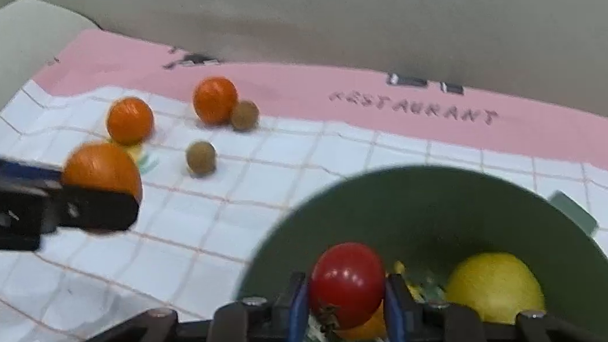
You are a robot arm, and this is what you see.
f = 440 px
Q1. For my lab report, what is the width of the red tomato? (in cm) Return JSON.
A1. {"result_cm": 2.6}

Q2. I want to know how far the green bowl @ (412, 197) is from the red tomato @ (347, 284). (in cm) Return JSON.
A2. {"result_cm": 11.9}

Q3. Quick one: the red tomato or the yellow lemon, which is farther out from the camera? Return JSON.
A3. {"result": "yellow lemon"}

